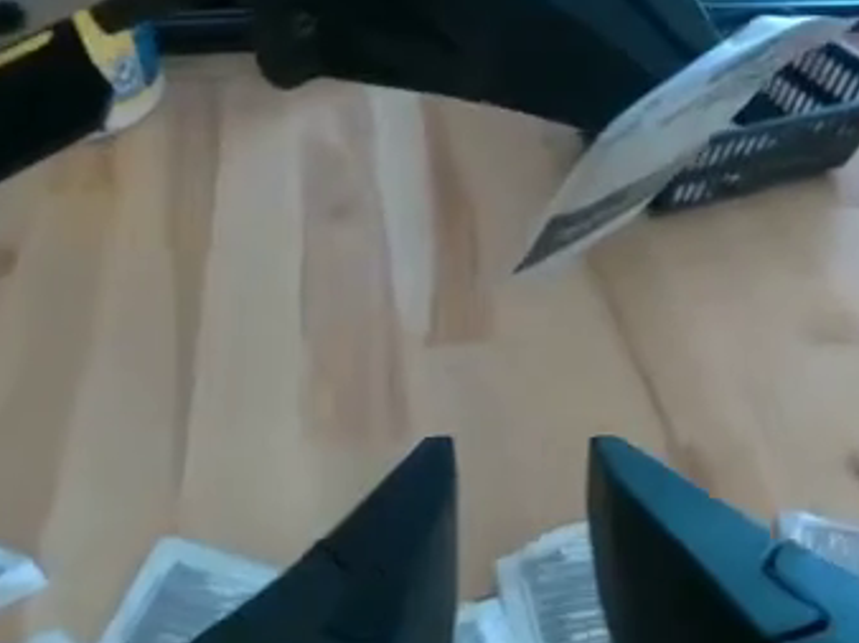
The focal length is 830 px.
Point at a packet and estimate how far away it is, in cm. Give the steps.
Position in the image: (707, 115)
Edges: (644, 96), (695, 156)
Apparent span = sqrt((695 - 644)^2 + (156 - 96)^2) = 79 px
Real span: about 1.1 cm
Depth = focal length * real span / apparent span = 830 * 1.1 / 79 = 11.6 cm
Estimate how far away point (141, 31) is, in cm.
46.1
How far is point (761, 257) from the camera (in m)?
0.410
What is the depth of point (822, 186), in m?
0.457
